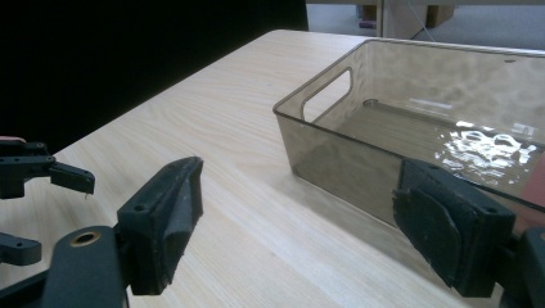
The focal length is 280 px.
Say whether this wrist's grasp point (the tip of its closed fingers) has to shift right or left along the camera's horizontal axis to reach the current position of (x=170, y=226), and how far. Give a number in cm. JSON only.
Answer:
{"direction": "left", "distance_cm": 3.5}

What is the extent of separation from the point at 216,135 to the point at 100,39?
0.642 metres

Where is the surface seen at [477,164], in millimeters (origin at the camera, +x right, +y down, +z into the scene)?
(180, 10, 243)

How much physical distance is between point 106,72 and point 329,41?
65.5 centimetres

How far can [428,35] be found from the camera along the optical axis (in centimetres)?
195.4

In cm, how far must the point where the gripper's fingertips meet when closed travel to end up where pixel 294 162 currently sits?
15.2

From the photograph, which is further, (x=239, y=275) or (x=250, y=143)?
(x=250, y=143)

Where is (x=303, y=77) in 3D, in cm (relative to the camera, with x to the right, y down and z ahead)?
(5.0, -11.9, 43.5)

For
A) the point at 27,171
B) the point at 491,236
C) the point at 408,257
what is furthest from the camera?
the point at 27,171

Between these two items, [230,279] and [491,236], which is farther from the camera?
[230,279]

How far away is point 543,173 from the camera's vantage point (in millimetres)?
171

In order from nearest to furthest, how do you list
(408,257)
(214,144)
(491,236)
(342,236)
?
(491,236), (408,257), (342,236), (214,144)

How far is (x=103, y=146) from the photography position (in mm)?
415

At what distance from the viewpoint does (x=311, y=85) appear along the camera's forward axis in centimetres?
26.2

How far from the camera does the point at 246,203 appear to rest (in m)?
0.270

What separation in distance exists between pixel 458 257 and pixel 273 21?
147.2 cm

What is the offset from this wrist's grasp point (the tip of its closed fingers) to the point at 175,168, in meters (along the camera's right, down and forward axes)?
(-0.039, -0.002, -0.025)

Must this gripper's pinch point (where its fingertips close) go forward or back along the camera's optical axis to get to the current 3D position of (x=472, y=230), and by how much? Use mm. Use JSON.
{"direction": "back", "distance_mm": 47}

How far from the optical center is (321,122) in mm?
295

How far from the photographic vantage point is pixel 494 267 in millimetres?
66

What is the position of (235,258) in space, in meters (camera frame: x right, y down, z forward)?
(-0.030, 0.086, 0.228)

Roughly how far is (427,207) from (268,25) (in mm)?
1454

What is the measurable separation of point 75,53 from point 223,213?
2.420 ft

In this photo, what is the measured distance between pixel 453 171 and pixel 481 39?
6.762 feet

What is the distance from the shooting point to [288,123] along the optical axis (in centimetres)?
22.9

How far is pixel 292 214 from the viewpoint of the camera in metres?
0.248
